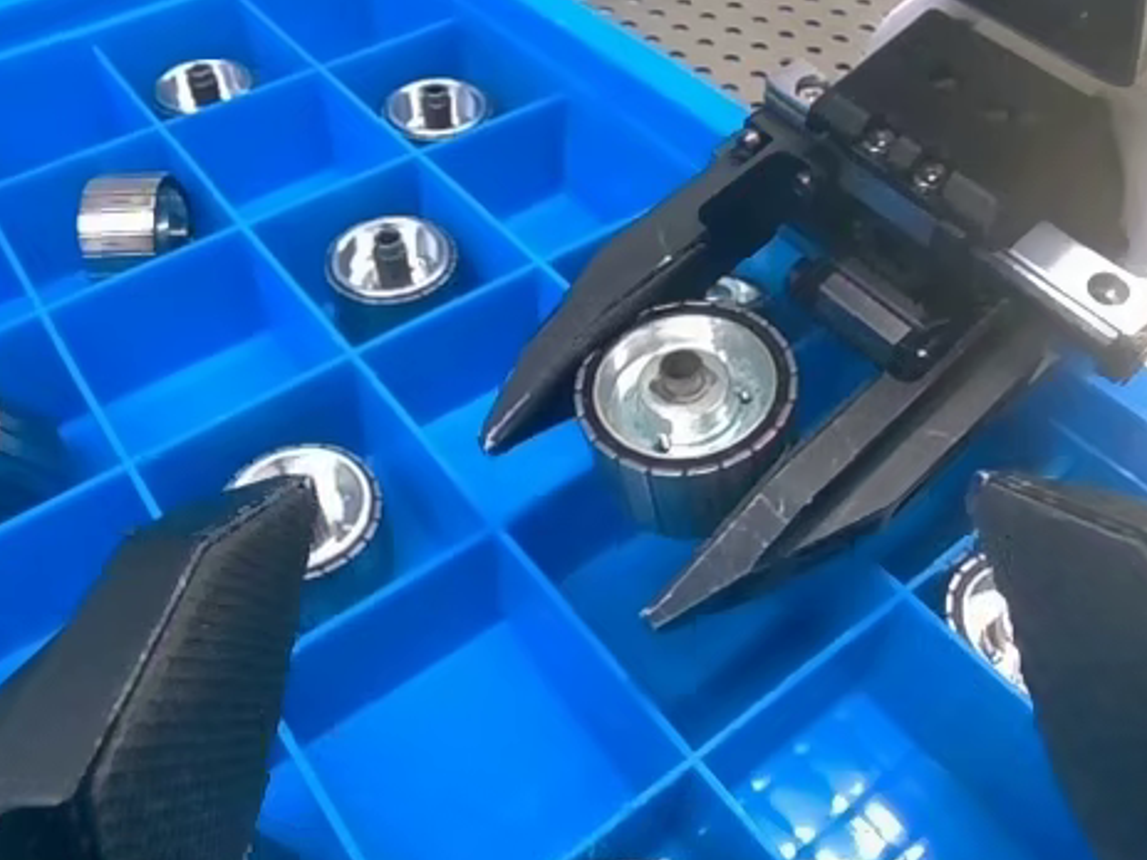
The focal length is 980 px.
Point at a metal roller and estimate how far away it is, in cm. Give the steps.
Location: (689, 397)
Edge pixels: (608, 477), (784, 340)
Span in pixels = sqrt((784 - 608)^2 + (477 - 340)^2) = 223 px
Physical span ≈ 3.7 cm
Distance = focal length * physical span / span in pixels = 980 * 3.7 / 223 = 16.3 cm
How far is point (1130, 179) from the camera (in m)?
0.154
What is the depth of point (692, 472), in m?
0.153
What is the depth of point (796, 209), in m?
0.183
